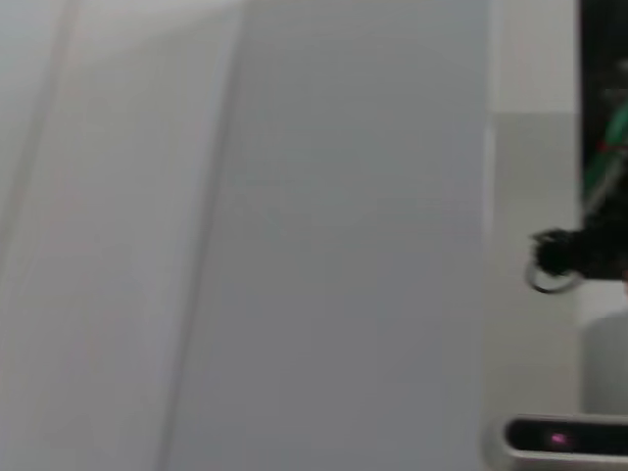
| estimated 3D distance, the plain wall at (291, 236) to the spot at (616, 27) (cm) | 434.7 |
| camera-to-plain wall at (291, 236) distance (cm) | 80.9 |
| camera-to-spot at (567, 351) distance (cm) | 180.2 |
